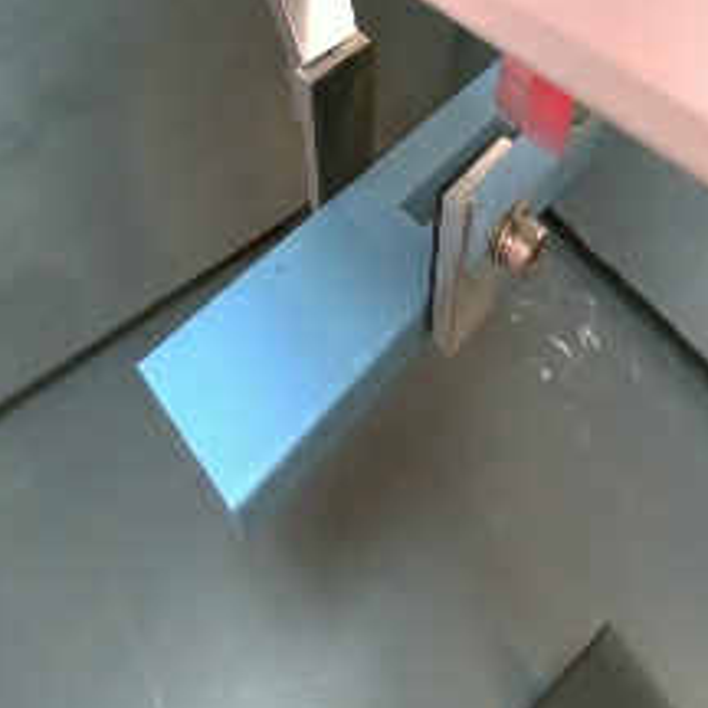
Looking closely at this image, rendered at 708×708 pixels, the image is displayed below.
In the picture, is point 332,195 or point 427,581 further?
point 427,581

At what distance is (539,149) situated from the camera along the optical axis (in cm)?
10.8

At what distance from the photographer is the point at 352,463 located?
22.4cm

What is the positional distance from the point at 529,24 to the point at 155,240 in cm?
22.2

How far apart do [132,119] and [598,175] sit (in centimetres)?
23.0

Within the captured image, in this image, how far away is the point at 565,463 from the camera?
0.726 feet

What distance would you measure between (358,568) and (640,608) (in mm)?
111

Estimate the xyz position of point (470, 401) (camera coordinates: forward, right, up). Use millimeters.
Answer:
(236, 54, -17)

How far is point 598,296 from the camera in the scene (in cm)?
26.0

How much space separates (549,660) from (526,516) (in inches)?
1.68

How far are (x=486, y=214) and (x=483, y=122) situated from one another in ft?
0.207

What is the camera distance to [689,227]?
234mm

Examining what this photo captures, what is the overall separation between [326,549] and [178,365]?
11.0cm

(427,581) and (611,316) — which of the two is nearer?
(427,581)

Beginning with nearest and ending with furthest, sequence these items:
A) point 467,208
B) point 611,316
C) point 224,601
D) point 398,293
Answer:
1. point 467,208
2. point 398,293
3. point 224,601
4. point 611,316

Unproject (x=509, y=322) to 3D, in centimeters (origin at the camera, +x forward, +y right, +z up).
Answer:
(25.4, 7.8, 1.2)

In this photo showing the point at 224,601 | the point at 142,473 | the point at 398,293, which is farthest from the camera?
the point at 142,473

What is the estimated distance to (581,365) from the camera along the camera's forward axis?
0.243m

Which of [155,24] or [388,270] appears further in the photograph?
[155,24]

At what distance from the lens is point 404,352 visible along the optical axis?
13.0 cm

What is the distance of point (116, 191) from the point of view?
24.2cm

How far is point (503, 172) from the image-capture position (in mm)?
107

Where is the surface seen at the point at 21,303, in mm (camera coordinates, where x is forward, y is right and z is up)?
(232, -149, 17)
